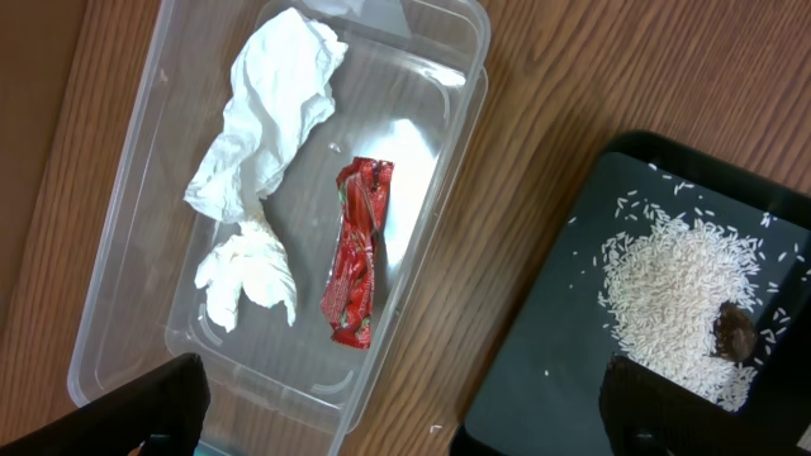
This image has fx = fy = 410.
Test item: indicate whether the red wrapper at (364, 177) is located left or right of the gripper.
left
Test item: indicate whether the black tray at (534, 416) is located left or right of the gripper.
right
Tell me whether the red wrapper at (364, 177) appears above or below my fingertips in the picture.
above
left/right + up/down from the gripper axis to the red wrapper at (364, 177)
left 2.9 cm, down 2.3 cm
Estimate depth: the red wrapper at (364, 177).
30.7 cm
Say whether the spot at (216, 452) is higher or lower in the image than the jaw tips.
lower
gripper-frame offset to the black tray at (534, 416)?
right 10.3 cm, down 19.7 cm, forward 15.9 cm
